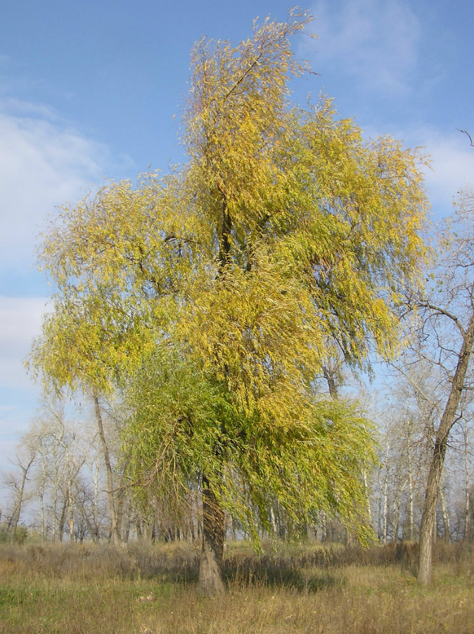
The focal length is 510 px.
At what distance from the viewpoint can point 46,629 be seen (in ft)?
23.5

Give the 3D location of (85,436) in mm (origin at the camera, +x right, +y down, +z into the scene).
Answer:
(-11911, 9414, 40031)

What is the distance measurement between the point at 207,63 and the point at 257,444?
316 inches

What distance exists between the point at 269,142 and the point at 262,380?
5.52 m

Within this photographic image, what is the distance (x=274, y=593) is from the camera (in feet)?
31.2

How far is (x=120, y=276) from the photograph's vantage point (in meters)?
10.0

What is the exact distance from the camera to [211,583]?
9.62 m

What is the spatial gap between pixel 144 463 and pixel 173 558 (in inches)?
348

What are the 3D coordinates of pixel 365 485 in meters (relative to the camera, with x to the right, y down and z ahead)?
(2.57, 3.36, 10.13)

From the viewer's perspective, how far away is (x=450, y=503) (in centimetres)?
5044

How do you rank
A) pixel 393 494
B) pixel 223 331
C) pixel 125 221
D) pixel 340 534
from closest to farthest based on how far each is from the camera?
pixel 223 331 < pixel 125 221 < pixel 340 534 < pixel 393 494

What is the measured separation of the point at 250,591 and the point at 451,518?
4414 centimetres

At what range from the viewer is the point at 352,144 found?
12070 millimetres

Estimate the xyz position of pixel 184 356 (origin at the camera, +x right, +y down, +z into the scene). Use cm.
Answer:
(-93, 71, 906)

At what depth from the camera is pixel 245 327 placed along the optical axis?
902 cm

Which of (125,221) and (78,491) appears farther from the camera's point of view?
(78,491)

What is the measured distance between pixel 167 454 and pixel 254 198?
17.7 ft

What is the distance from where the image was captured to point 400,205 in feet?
38.1

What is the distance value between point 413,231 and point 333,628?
8.29 metres

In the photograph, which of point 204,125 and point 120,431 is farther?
point 204,125

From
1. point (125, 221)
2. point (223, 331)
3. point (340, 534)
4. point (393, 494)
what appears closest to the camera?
point (223, 331)

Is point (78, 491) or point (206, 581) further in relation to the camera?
point (78, 491)

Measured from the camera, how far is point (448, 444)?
13.0 metres
